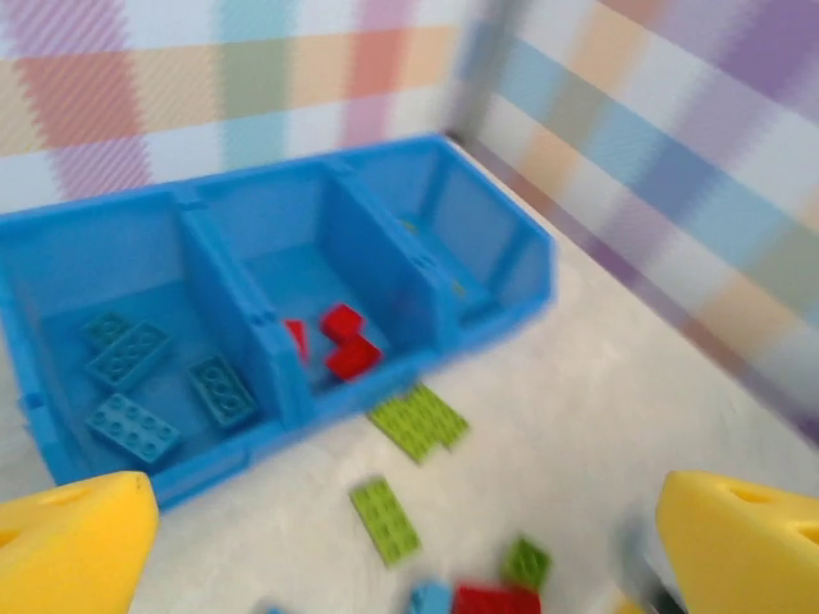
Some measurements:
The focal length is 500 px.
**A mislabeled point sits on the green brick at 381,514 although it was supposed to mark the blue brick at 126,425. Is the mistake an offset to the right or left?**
right

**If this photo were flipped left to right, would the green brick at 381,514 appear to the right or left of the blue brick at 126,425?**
left

